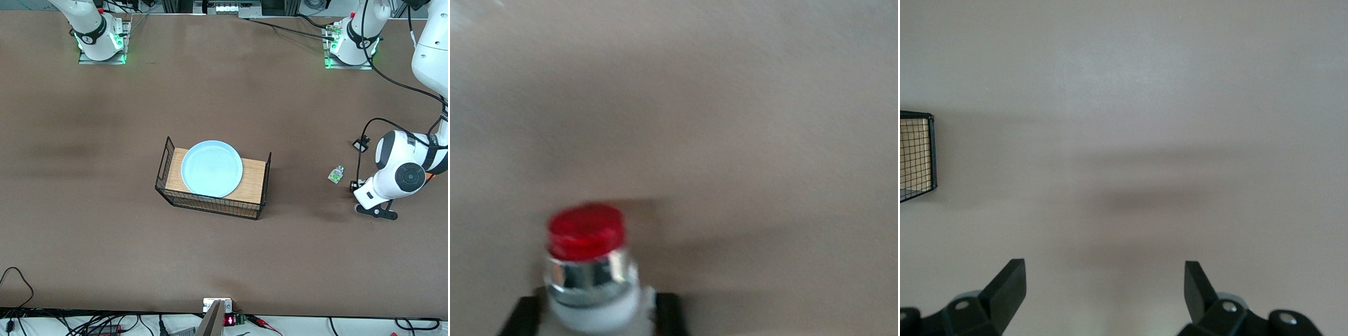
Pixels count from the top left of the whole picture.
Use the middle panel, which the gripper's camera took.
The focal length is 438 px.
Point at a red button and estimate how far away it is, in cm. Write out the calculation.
Position in the image: (587, 232)
Endpoints: (548, 233), (626, 233)
Span in the image = 626 - 548 = 78 px
Actual span ≈ 2.3 cm
Depth = focal length * actual span / span in the image = 438 * 2.3 / 78 = 12.9 cm
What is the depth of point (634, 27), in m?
0.128
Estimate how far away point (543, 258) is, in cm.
15.2
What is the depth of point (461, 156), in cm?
14.3
